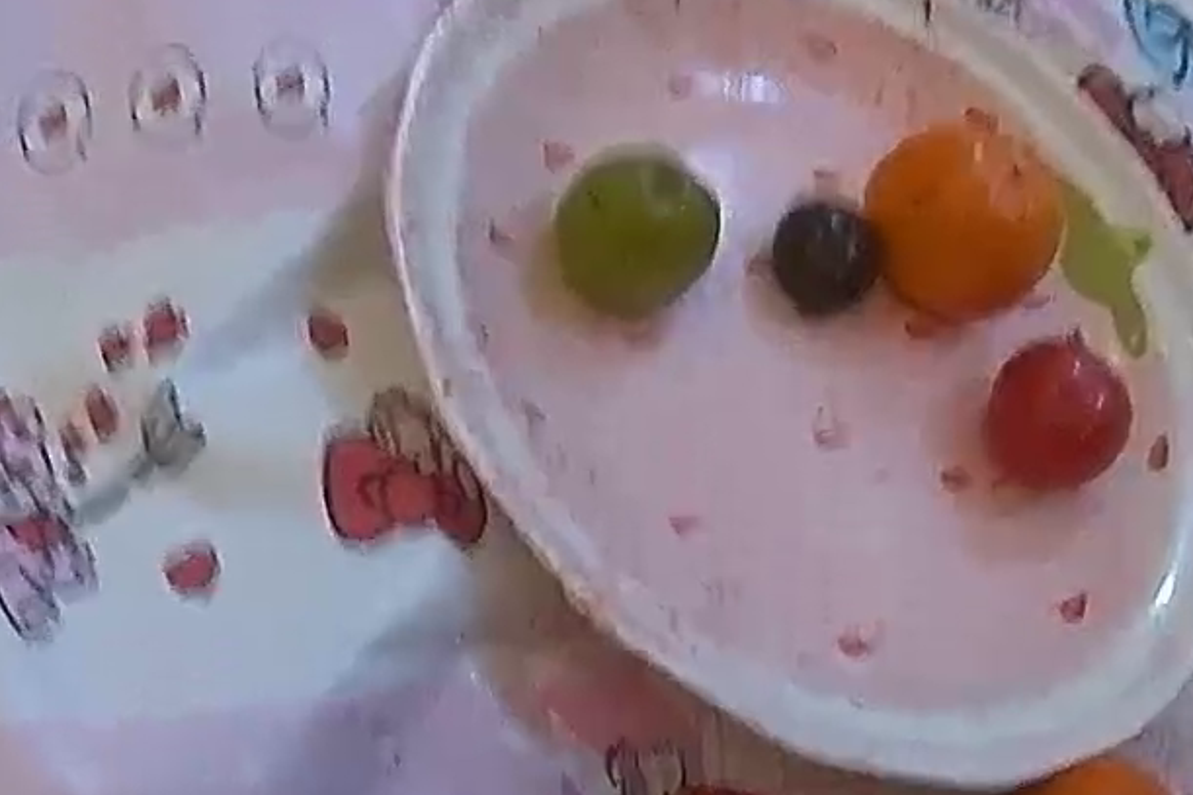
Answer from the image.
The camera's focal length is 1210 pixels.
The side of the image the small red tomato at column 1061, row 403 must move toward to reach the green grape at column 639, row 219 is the left.
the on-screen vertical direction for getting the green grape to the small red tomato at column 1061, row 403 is down
